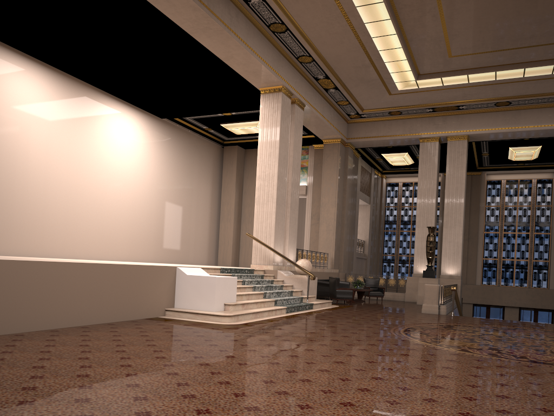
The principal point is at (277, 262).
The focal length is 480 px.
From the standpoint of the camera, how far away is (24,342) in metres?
5.69

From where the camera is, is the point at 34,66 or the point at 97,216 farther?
the point at 97,216

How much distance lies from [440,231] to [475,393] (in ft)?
70.5

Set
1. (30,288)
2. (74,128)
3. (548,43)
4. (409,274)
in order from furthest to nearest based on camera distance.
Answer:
(409,274), (74,128), (548,43), (30,288)

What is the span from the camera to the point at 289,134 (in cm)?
1497

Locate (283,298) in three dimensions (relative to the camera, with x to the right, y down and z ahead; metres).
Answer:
(0.16, 0.87, 11.58)

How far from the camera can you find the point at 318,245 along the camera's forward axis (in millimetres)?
19429

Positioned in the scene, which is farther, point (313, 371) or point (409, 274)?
point (409, 274)

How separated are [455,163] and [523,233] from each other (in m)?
8.07

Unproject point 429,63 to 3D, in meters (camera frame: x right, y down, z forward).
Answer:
(4.62, -6.01, 14.41)

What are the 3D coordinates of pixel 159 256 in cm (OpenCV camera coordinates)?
(-443, -24, 1804)

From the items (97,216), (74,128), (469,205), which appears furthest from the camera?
(469,205)

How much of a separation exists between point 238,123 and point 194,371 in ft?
49.2

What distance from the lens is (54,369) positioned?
444 cm

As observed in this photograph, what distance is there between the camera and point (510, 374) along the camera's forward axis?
5321mm

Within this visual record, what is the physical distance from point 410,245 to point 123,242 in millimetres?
15684

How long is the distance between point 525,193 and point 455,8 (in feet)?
48.6

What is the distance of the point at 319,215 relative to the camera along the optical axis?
2021cm

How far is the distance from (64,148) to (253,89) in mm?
5824

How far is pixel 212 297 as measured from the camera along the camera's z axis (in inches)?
356

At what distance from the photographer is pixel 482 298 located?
23.3 meters

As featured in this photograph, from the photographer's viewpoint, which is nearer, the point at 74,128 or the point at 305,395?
the point at 305,395

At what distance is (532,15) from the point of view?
452 inches
